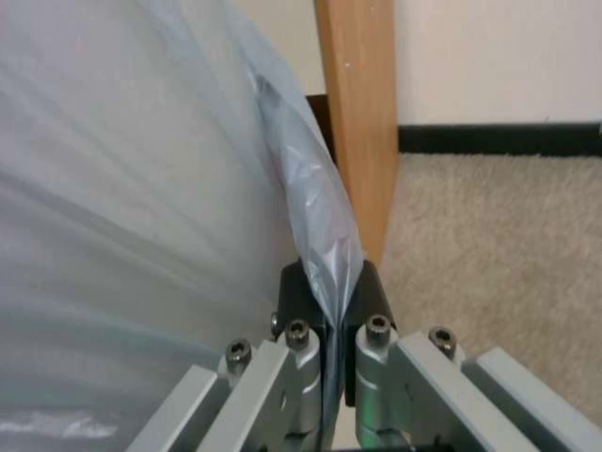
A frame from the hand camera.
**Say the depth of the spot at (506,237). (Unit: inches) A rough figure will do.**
21

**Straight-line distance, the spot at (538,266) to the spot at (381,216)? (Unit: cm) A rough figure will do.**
25

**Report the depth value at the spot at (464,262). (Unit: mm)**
515

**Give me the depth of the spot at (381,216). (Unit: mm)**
534

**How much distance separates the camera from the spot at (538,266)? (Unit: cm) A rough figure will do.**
48

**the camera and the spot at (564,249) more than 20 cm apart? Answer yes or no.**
yes

